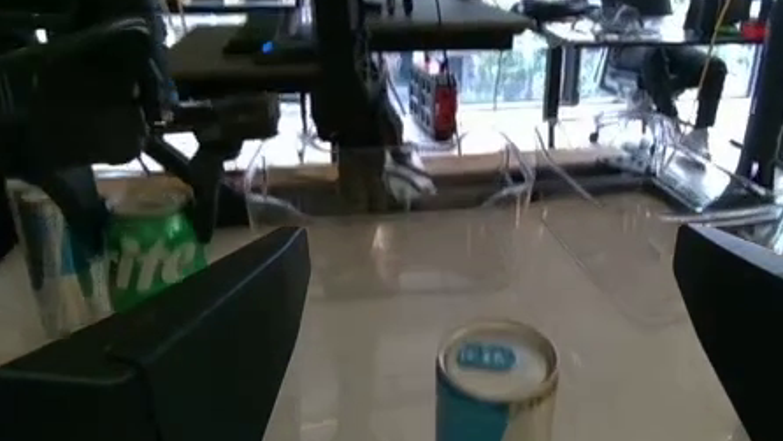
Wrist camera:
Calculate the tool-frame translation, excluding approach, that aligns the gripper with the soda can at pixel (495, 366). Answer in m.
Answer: Right by 0.01 m / down by 0.11 m.
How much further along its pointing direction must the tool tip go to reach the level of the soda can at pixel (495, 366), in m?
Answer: 0.10 m.
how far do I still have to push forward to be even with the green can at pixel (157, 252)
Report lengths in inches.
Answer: 10 in.
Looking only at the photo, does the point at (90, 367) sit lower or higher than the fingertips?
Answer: Lower.
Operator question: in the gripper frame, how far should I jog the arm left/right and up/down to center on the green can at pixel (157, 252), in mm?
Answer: Left by 217 mm / down by 156 mm.
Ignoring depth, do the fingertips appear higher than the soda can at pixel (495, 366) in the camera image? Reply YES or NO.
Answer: YES.
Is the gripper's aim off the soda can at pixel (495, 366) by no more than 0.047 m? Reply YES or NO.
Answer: NO.
